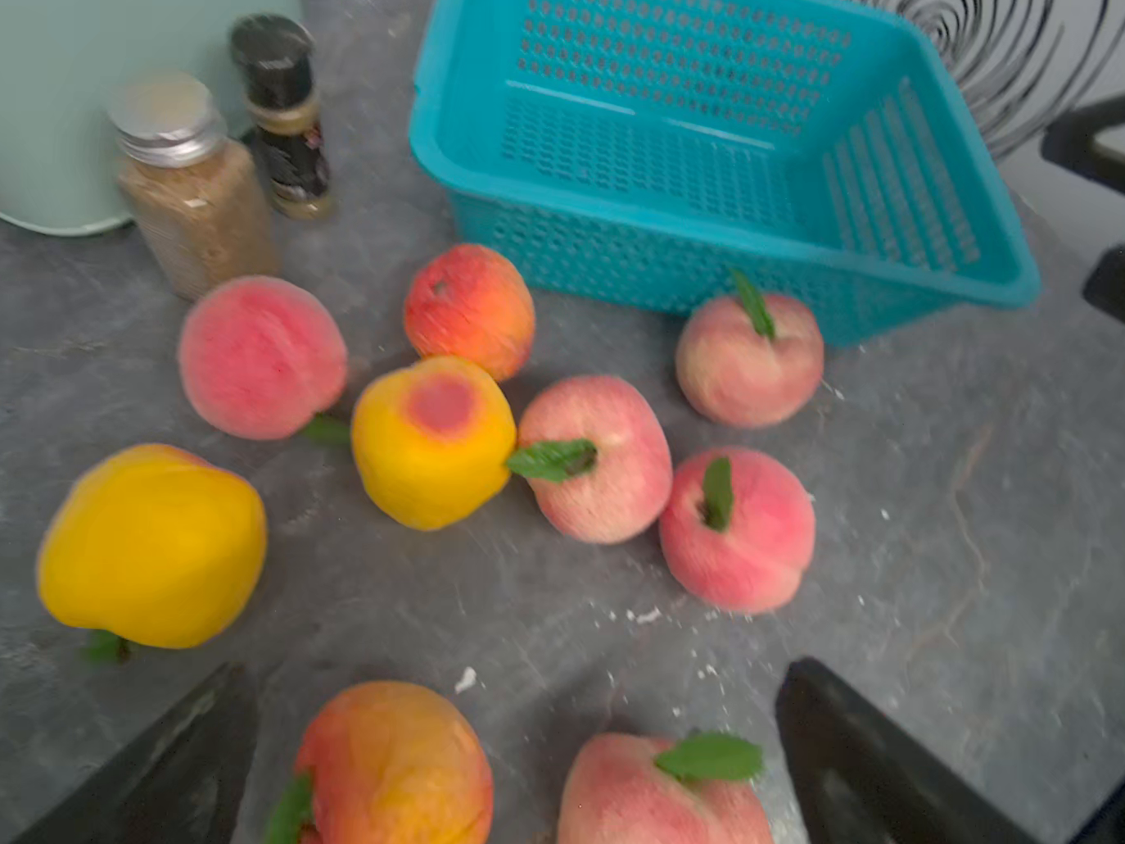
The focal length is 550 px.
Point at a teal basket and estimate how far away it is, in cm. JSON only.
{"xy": [675, 118], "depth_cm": 47.6}
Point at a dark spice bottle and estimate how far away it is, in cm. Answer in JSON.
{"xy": [270, 43], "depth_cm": 27.8}
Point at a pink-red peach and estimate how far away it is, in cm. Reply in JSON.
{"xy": [740, 565], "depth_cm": 24.6}
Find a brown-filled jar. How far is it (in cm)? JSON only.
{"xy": [188, 176], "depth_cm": 24.8}
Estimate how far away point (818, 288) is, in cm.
31.8
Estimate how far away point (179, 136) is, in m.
0.232
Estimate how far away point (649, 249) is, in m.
0.307
